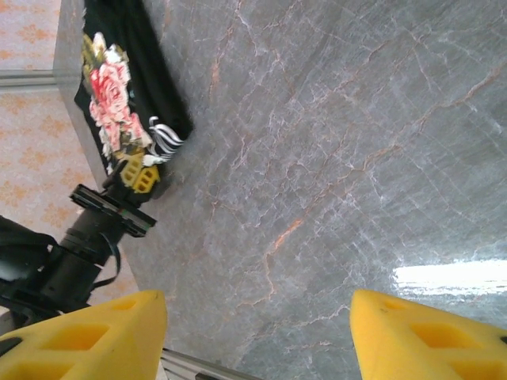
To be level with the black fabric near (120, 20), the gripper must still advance 13.3 in.
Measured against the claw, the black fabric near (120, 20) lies left.
